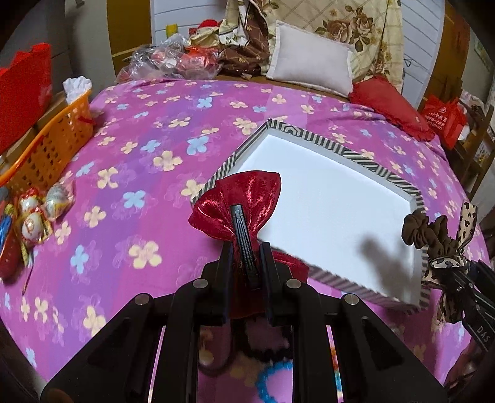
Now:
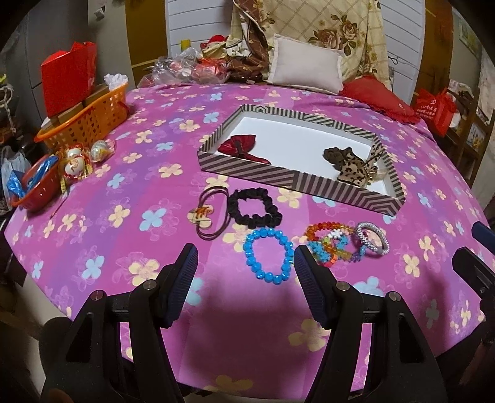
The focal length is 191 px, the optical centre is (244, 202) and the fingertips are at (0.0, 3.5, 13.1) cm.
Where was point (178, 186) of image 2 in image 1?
[159, 289]
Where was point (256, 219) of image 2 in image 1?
[269, 353]
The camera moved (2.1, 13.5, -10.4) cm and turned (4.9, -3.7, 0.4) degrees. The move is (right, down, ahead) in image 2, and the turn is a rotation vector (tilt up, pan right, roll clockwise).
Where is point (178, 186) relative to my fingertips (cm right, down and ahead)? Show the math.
Same point in image 1: (159, 289)
Lens distortion: too large to triangulate
Depth by eye ≈ 27.9 cm
Right of the camera ≈ -10.1 cm
Down from the camera ≈ -2.6 cm
Offset = (right, down, depth) - fingertips = (-10.1, -2.6, 27.9) - (0.0, 3.5, 13.1) = (-10.1, -6.1, 14.8) cm
Would the fingertips close on that exact spot? no
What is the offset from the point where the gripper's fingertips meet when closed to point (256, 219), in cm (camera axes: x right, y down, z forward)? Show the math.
Same point in image 1: (269, 353)
Lens distortion: too large to triangulate
Depth by eye ≈ 22.5 cm
Right of the camera = (x - centre x) · depth / focal length = (256 - 244) · 22.5 / 191 = 1.4 cm
Down from the camera = (y - centre y) · depth / focal length = (219 - 202) · 22.5 / 191 = 2.0 cm
Offset = (right, down, depth) - fingertips = (1.4, 2.0, 22.5) - (0.0, 3.5, 13.1) = (1.4, -1.5, 9.4) cm
Would the fingertips close on that exact spot? no
